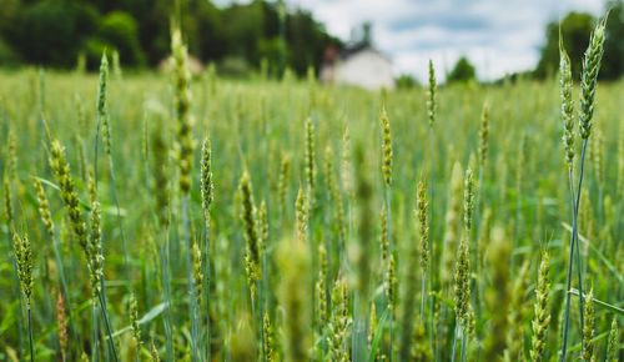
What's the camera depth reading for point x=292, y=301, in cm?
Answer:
28.0 cm
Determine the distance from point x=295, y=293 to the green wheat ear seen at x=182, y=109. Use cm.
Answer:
12.4 cm
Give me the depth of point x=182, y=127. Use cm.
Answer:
28.8 cm
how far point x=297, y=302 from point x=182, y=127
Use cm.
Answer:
12.0 cm
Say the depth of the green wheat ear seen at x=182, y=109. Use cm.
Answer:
28.7 cm
